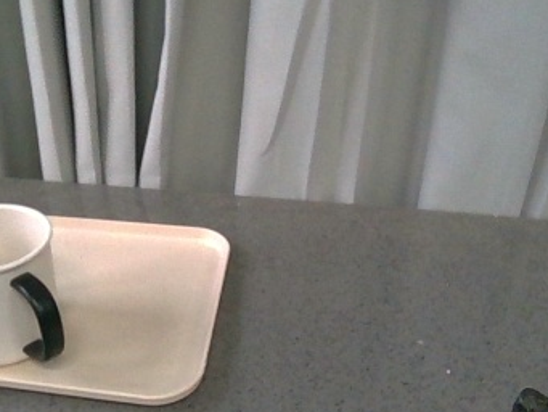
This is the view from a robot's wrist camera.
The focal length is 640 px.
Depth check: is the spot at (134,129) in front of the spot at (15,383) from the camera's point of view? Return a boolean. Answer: false
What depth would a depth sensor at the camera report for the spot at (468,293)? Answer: around 554 millimeters
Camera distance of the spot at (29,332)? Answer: around 422 millimeters
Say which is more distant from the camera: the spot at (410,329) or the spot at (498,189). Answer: the spot at (498,189)
